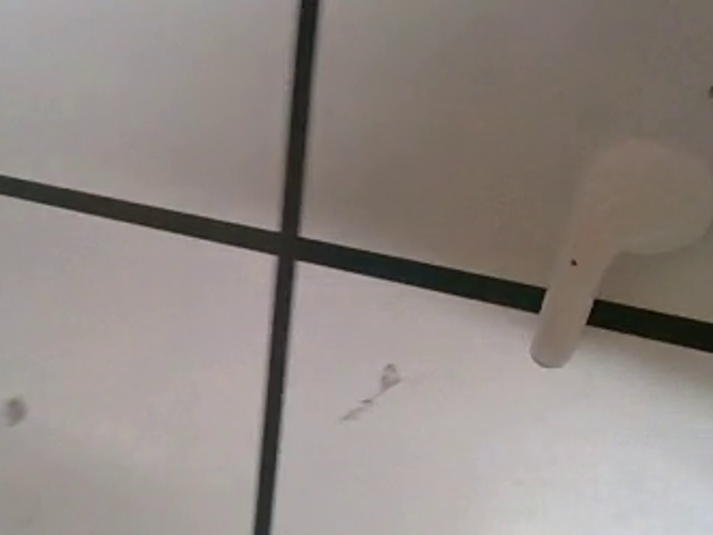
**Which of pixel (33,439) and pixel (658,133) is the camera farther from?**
pixel (33,439)

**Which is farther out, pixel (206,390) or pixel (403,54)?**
pixel (206,390)

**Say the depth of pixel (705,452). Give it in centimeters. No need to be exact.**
12

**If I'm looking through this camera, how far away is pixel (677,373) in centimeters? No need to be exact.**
12

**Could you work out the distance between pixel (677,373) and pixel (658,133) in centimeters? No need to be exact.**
3

